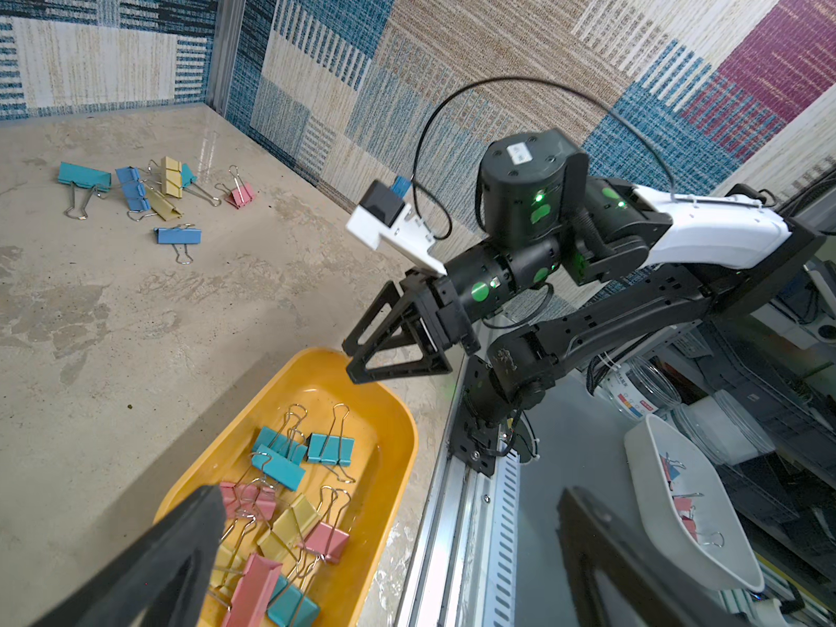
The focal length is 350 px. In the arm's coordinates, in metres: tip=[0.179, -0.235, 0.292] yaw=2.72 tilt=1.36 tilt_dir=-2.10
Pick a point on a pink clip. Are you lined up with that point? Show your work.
Pink clip: at (252, 595)
Spot straight below the gripper: below the picture
Offset right in the picture: about 0.004 m
Offset up in the picture: about 0.027 m
Picture right, in the arm's axes = (cos(yaw), sin(yaw)) = (cos(2.72), sin(2.72)) = (-0.912, 0.409)
Picture up, in the arm's axes = (-sin(yaw), cos(yaw)) = (-0.409, -0.912)
Move = offset right * picture right + offset up * picture up = 0.004 * (-0.912, 0.409) + 0.027 * (-0.409, -0.912) = (-0.015, -0.023) m
New position = tip + move = (0.179, -0.235) + (-0.015, -0.023) = (0.164, -0.258) m
Length of the move = sqrt((-0.015)^2 + (-0.023)^2) = 0.027 m
Lined up (within 0.02 m)? 0.027 >= 0.02, so no
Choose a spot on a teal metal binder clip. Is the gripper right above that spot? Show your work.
Teal metal binder clip: at (269, 462)
Spot straight below the gripper: below the picture
Offset right in the picture: about -0.008 m
Offset up in the picture: about 0.119 m
Picture right, in the arm's axes = (cos(yaw), sin(yaw)) = (cos(2.72), sin(2.72)) = (-0.912, 0.409)
Picture up, in the arm's axes = (-sin(yaw), cos(yaw)) = (-0.409, -0.912)
Move = offset right * picture right + offset up * picture up = -0.008 * (-0.912, 0.409) + 0.119 * (-0.409, -0.912) = (-0.041, -0.112) m
New position = tip + move = (0.179, -0.235) + (-0.041, -0.112) = (0.138, -0.347) m
Length of the move = sqrt((-0.041)^2 + (-0.112)^2) = 0.119 m
Lined up (within 0.02 m)? 0.119 >= 0.02, so no
